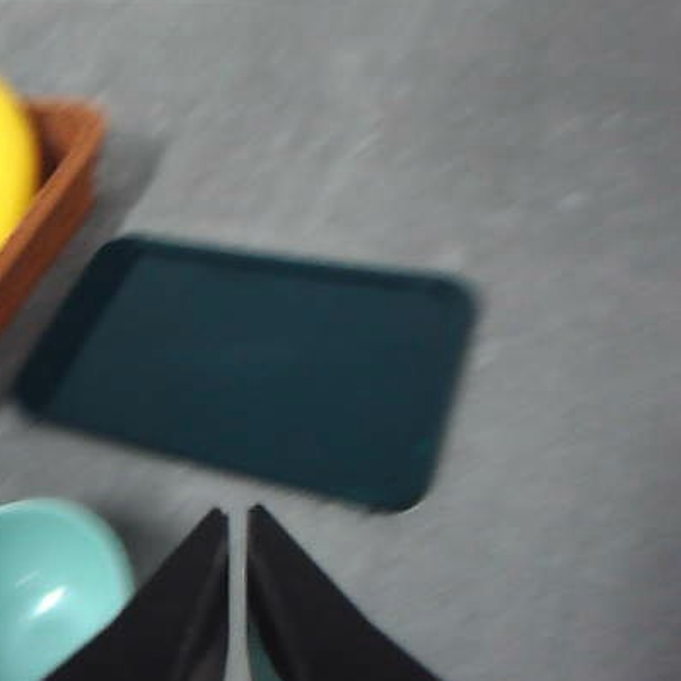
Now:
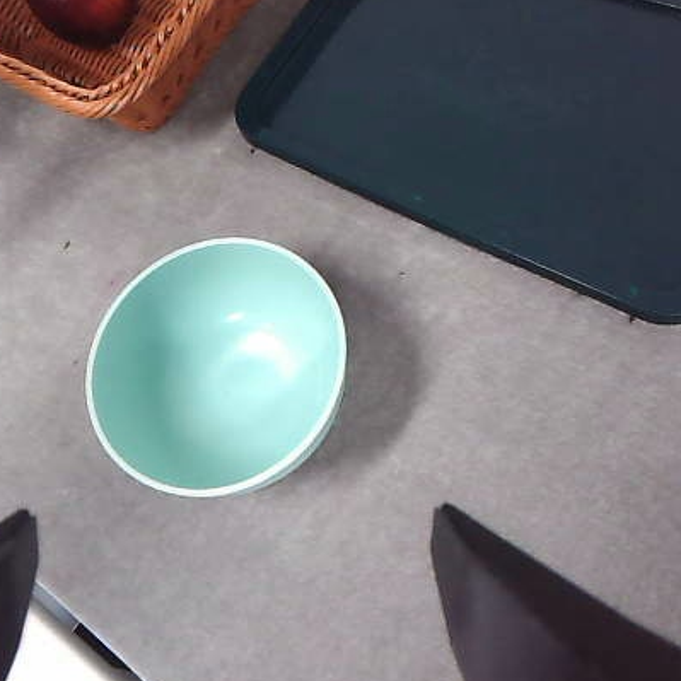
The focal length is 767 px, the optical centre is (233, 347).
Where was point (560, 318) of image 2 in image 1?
[317, 521]
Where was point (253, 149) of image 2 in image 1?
[34, 424]
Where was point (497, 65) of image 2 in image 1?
[227, 328]
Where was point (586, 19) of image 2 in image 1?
[286, 287]
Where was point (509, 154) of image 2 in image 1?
[249, 395]
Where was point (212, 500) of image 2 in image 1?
out of view
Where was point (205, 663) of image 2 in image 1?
out of view
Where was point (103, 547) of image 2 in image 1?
out of view
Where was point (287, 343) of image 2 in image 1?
[84, 597]
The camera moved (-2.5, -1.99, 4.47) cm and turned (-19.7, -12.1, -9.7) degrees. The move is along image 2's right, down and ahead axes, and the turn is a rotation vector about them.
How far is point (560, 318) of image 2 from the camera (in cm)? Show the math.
Same point in image 1: (317, 521)
Lens distortion: small
Corrected for the turn = (317, 521) rotated by (19.7, 12.1, 9.7) degrees = (475, 282)
Shift in x = 475 - 560 = -85 px
Pixels from centre = 475 - 233 = 242 px
Depth = (focal length * move right - pixels from centre * move ahead) / shift = (767 * (-2.5) - 242 * 4.47) / (-85) = (-1917.5 - 1081.74) / (-85) = -2999.24 / (-85) = 35.3 cm
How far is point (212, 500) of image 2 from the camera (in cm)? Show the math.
Same point in image 1: out of view, so can't triangulate
Estimated depth: about 36.9 cm
